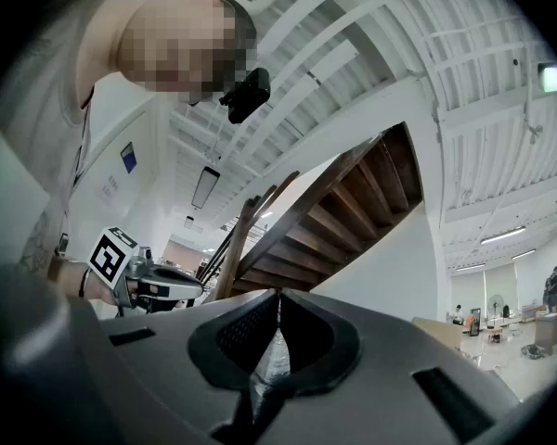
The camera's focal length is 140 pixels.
**Question:** Point to the wooden staircase, then give the depth in metres.
**Answer:** (336, 211), 1.29 metres

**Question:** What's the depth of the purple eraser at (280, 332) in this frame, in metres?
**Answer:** Not found.

**Question:** Find the distance between pixel (218, 184) and pixel (273, 278). Answer in metres.
**Answer:** 1.72 metres.

